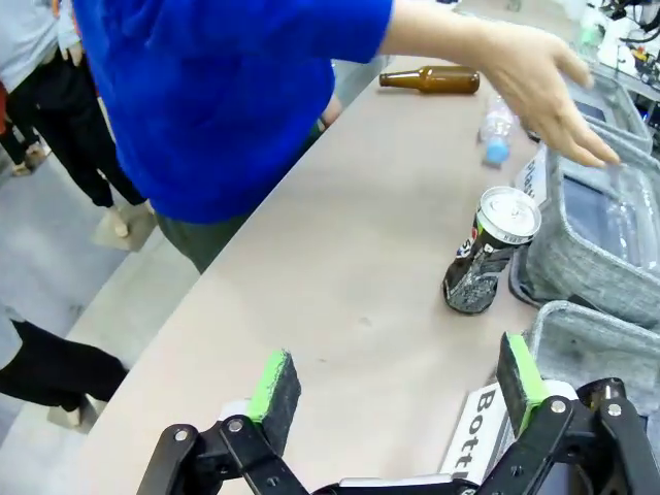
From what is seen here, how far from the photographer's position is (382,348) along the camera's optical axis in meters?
0.343

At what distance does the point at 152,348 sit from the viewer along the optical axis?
1.114ft

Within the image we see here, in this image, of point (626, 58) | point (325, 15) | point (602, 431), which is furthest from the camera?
point (626, 58)

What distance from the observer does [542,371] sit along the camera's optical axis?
0.998 feet

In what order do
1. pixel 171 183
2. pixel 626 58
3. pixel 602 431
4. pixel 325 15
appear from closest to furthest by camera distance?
pixel 602 431 → pixel 325 15 → pixel 171 183 → pixel 626 58

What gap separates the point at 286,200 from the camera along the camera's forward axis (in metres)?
0.463

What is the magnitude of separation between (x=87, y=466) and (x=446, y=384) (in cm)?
35.1

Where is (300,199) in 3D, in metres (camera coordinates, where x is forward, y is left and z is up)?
(0.463, 0.036, 0.067)

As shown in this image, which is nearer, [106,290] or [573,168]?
[573,168]

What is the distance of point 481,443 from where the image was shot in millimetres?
236

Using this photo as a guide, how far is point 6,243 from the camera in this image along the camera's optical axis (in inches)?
59.07

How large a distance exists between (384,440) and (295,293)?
17.1cm

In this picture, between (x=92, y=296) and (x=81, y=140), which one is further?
(x=92, y=296)

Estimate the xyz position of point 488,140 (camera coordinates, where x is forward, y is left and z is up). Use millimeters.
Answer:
(512, -238, 169)

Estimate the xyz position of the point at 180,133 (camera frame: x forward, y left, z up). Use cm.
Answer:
(38.4, 16.7, 13.4)

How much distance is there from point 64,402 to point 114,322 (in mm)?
406

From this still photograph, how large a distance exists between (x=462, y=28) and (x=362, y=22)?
0.090 m

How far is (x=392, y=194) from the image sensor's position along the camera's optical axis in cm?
46.8

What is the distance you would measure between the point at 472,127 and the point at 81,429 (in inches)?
57.68

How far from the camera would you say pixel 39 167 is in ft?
6.155

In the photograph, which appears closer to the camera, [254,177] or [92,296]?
[254,177]

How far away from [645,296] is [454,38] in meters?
0.306

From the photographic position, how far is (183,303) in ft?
1.223
